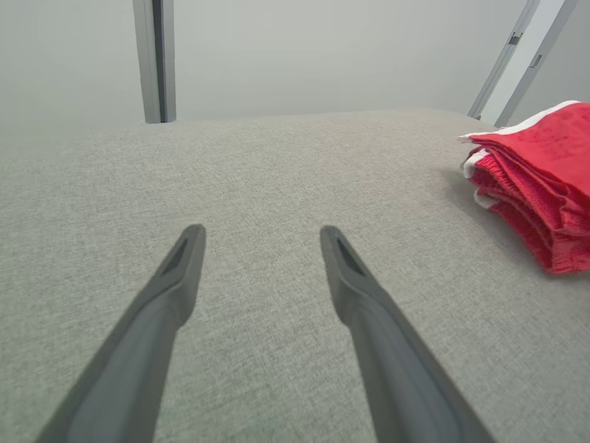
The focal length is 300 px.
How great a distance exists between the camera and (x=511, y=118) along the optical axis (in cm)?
101.5

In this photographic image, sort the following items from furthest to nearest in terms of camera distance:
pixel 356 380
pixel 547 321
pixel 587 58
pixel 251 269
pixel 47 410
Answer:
1. pixel 587 58
2. pixel 547 321
3. pixel 251 269
4. pixel 356 380
5. pixel 47 410

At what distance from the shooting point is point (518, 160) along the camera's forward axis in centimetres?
24.9

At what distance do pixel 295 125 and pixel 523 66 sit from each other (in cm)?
99.1

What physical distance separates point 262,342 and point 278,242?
0.070m

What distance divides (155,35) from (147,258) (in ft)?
1.761

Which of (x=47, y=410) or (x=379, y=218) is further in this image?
(x=379, y=218)

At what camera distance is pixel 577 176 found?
232 millimetres

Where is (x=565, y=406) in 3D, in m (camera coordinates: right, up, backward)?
(0.144, -0.098, -0.164)

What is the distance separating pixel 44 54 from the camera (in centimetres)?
44.6

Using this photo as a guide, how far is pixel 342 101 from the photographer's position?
0.811 metres

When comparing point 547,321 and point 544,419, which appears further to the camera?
point 547,321

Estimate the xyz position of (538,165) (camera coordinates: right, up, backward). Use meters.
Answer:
(0.190, 0.044, -0.241)

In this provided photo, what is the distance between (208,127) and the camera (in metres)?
0.325

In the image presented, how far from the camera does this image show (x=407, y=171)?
315 millimetres

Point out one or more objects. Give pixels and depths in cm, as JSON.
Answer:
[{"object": "folded red garment", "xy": [574, 178], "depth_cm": 22.9}]

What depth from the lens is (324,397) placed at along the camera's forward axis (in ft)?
0.453

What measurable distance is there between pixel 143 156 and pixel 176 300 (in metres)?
0.225
